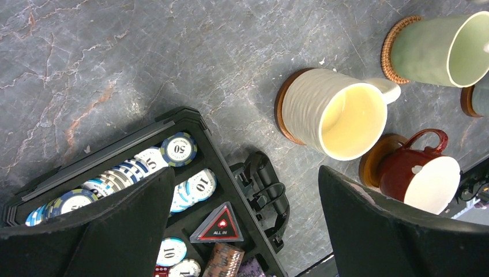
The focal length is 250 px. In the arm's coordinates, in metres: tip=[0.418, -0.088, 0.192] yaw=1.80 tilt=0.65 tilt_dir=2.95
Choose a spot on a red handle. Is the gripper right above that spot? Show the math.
Red handle: at (442, 135)
Spot straight below the gripper: (203, 114)
Gap right in the image ≈ 0.327 m
Gap up in the image ≈ -0.039 m
Image right, in the arm's axes = (cos(yaw), sin(yaw)) = (cos(1.80), sin(1.80)) = (-0.227, 0.974)
Image up, in the arm's axes = (-sin(yaw), cos(yaw)) = (-0.974, -0.227)
Move = gap right × image right + gap up × image up = 0.327 × (-0.227, 0.974) + (-0.039) × (-0.974, -0.227) = (-0.036, 0.327) m
Goal = tip + move = (0.418, -0.088) + (-0.036, 0.327) = (0.382, 0.239) m
Length of the move = √((-0.036)² + 0.327²) = 0.329 m
Lined up (within 0.02 m)? 0.329 ≥ 0.02, so no
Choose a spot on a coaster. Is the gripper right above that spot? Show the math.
Coaster: at (394, 31)
Spot straight below the gripper: (203, 114)
Gap right in the image ≈ 0.282 m
Gap up in the image ≈ 0.104 m
Image right, in the arm's axes = (cos(yaw), sin(yaw)) = (cos(1.80), sin(1.80)) = (-0.227, 0.974)
Image up, in the arm's axes = (-sin(yaw), cos(yaw)) = (-0.974, -0.227)
Move = gap right × image right + gap up × image up = 0.282 × (-0.227, 0.974) + 0.104 × (-0.974, -0.227) = (-0.165, 0.251) m
Goal = tip + move = (0.418, -0.088) + (-0.165, 0.251) = (0.253, 0.163) m
Length of the move = √((-0.165)² + 0.251²) = 0.300 m
Lined up (within 0.02 m)? 0.300 ≥ 0.02, so no
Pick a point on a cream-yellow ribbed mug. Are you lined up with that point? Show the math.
Cream-yellow ribbed mug: at (350, 129)
Spot straight below the gripper: (203, 114)
Gap right in the image ≈ 0.181 m
Gap up in the image ≈ -0.023 m
Image right, in the arm's axes = (cos(yaw), sin(yaw)) = (cos(1.80), sin(1.80)) = (-0.227, 0.974)
Image up, in the arm's axes = (-sin(yaw), cos(yaw)) = (-0.974, -0.227)
Move = gap right × image right + gap up × image up = 0.181 × (-0.227, 0.974) + (-0.023) × (-0.974, -0.227) = (-0.019, 0.182) m
Goal = tip + move = (0.418, -0.088) + (-0.019, 0.182) = (0.399, 0.094) m
Length of the move = √((-0.019)² + 0.182²) = 0.183 m
Lined up (within 0.02 m)? 0.183 ≥ 0.02, so no
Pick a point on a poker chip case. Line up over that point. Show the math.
Poker chip case: at (61, 180)
Spot straight below the gripper: (203, 114)
Gap right in the image ≈ -0.146 m
Gap up in the image ≈ -0.044 m
Image right, in the arm's axes = (cos(yaw), sin(yaw)) = (cos(1.80), sin(1.80)) = (-0.227, 0.974)
Image up, in the arm's axes = (-sin(yaw), cos(yaw)) = (-0.974, -0.227)
Move = gap right × image right + gap up × image up = -0.146 × (-0.227, 0.974) + (-0.044) × (-0.974, -0.227) = (0.076, -0.132) m
Goal = tip + move = (0.418, -0.088) + (0.076, -0.132) = (0.494, -0.220) m
Length of the move = √(0.076² + (-0.132)²) = 0.152 m
Already lined up (within 0.02 m)? 0.152 ≥ 0.02, so no
